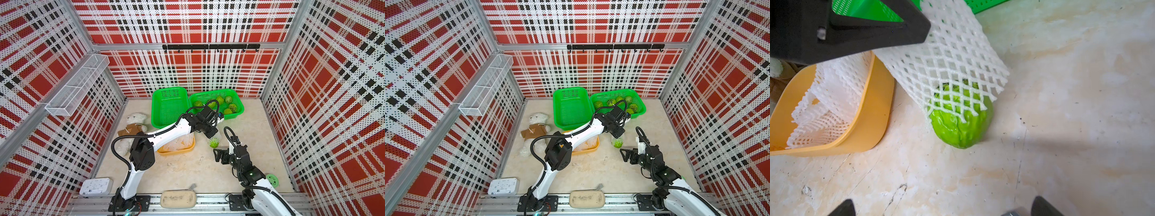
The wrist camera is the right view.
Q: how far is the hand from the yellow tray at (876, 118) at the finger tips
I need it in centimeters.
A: My estimate: 18.3 centimeters.
